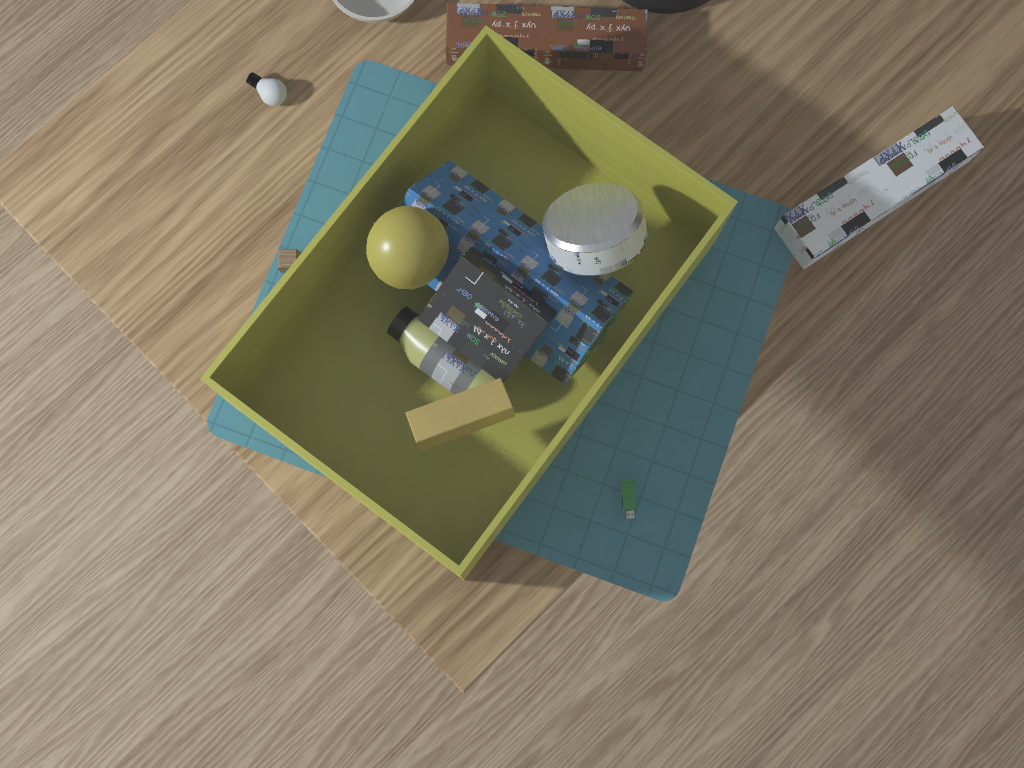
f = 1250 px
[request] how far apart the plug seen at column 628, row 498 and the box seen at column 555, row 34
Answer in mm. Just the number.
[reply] 428
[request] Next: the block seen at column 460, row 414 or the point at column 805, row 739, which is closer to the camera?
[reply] block seen at column 460, row 414
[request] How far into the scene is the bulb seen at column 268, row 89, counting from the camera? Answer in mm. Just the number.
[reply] 1142
